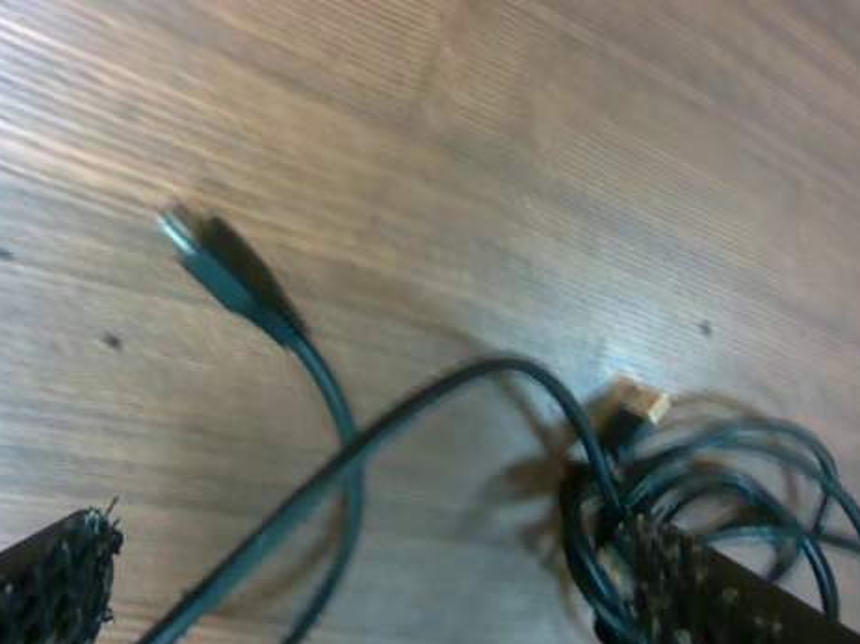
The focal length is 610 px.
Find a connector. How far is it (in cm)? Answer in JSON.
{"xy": [218, 257], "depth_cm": 17.5}
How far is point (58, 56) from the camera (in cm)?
15.0
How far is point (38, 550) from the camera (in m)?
0.078
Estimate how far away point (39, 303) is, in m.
0.163
